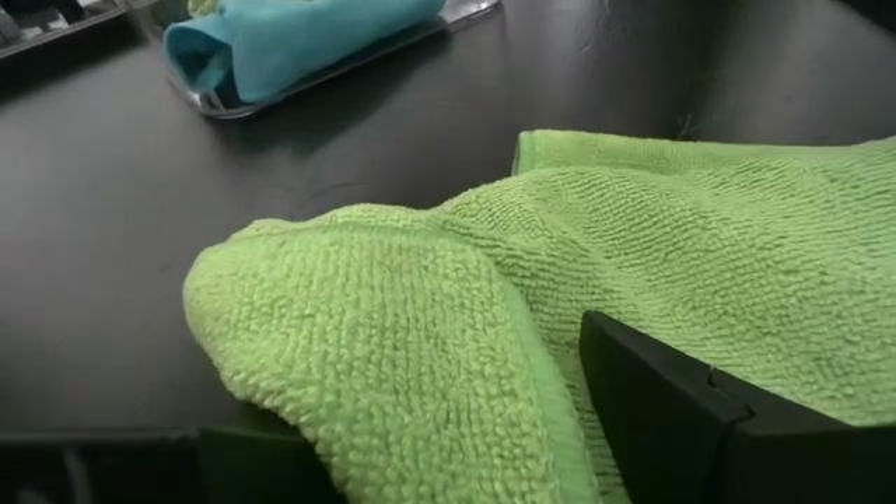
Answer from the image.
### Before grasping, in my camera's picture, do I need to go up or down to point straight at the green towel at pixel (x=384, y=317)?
Move up in the image.

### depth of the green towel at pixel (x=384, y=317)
That's 3.3 inches.

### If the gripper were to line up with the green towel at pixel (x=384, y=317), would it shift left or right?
Left, as far as I can tell.

